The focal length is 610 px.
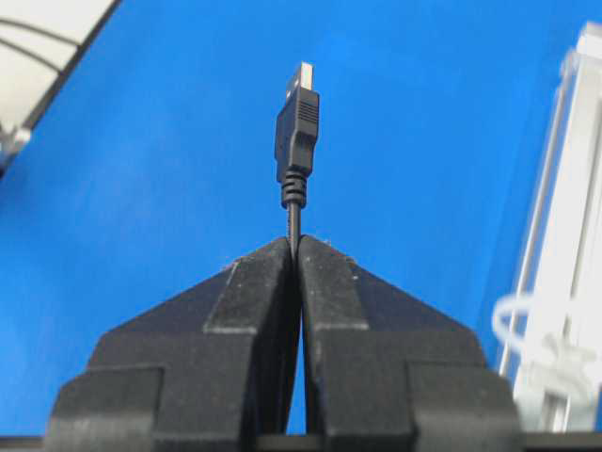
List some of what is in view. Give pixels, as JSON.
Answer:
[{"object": "wire", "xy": [296, 122]}]

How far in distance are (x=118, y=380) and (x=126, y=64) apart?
250 millimetres

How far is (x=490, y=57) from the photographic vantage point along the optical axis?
30.9 centimetres

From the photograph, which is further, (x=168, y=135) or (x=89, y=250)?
(x=168, y=135)

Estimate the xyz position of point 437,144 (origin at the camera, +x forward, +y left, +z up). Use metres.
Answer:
(0.284, -0.065, 0.042)

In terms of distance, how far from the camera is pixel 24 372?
23.0 cm

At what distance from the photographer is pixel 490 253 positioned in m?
0.260

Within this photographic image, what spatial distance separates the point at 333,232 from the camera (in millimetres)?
262

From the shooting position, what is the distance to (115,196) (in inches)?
10.41

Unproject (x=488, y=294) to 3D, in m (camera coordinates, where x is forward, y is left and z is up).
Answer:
(0.252, -0.079, -0.025)

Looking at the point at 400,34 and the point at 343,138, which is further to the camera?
the point at 400,34

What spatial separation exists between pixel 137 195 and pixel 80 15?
0.120m

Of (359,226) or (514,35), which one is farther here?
(514,35)

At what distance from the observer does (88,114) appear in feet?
0.932

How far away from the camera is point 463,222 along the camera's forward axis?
0.266 m

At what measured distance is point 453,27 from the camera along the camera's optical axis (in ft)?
1.039

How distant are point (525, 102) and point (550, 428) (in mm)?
161

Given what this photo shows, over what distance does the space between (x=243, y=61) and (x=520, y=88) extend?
137mm
